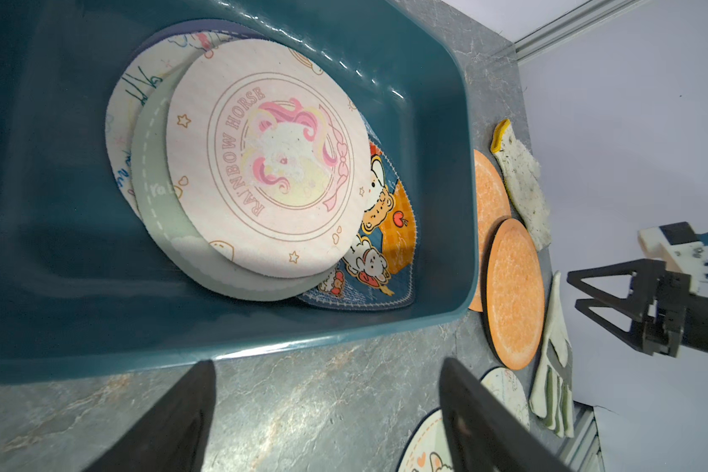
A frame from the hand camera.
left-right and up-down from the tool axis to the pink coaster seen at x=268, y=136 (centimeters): left by 4, then up by 4
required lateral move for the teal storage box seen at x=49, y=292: left
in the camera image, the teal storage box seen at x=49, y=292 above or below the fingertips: above
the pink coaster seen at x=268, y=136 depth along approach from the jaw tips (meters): 0.16
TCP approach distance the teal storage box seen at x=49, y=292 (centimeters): 6
